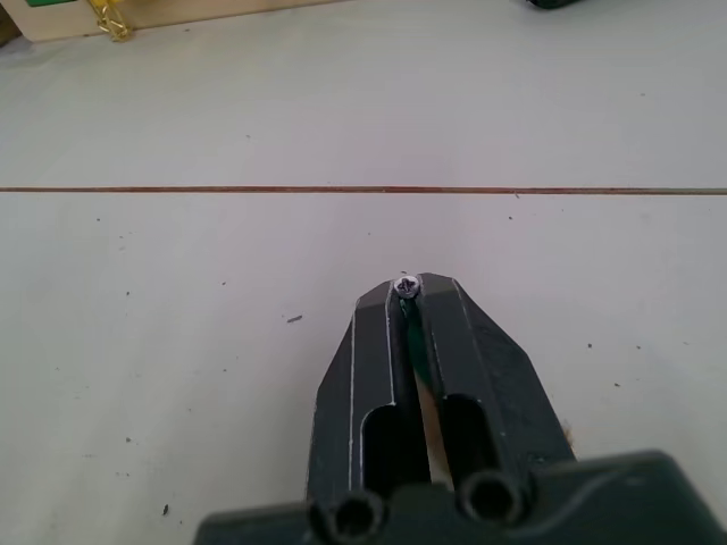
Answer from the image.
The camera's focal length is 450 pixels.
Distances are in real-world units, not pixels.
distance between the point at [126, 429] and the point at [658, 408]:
124 millimeters
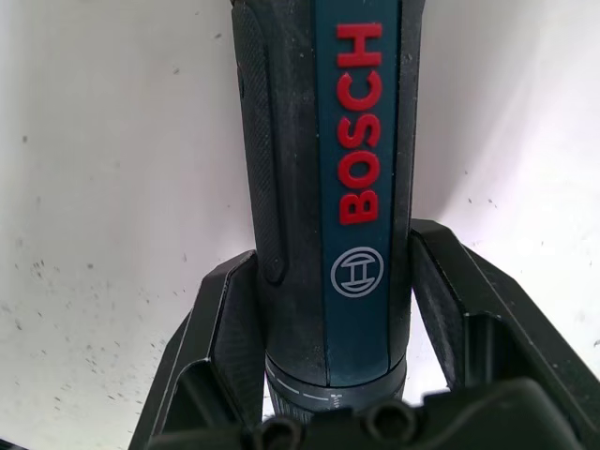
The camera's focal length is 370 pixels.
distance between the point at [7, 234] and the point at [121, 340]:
50 millimeters
